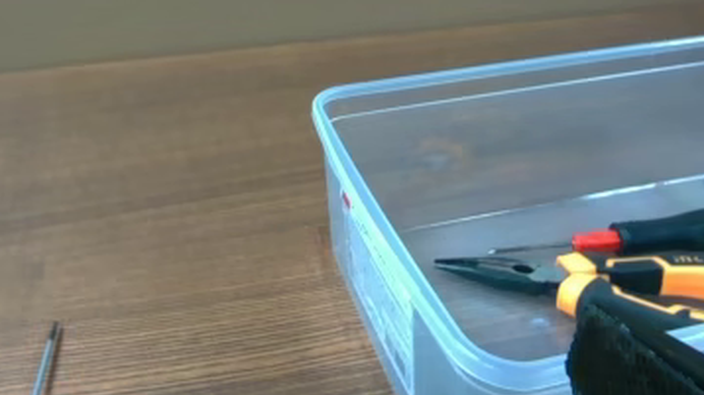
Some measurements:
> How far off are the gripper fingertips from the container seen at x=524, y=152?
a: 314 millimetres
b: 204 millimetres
a
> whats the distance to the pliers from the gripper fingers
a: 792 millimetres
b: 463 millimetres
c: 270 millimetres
c
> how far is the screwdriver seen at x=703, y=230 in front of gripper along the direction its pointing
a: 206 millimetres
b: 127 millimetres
a
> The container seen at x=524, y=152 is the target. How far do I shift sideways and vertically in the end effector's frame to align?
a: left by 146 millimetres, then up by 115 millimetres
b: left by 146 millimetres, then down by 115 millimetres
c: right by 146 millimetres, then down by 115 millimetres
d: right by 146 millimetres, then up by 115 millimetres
c
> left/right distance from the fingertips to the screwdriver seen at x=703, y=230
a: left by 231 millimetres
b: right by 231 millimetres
b
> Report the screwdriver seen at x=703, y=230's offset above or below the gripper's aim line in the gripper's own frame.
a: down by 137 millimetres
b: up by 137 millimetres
a
